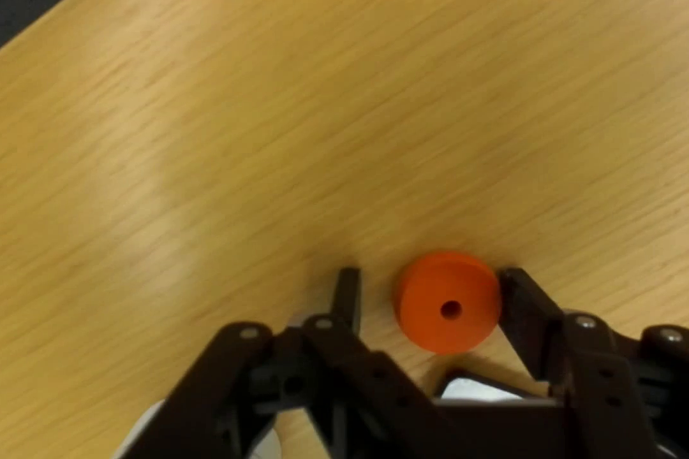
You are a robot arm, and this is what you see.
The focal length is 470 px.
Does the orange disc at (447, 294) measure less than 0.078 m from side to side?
yep
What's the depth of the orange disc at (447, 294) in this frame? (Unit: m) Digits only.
0.157
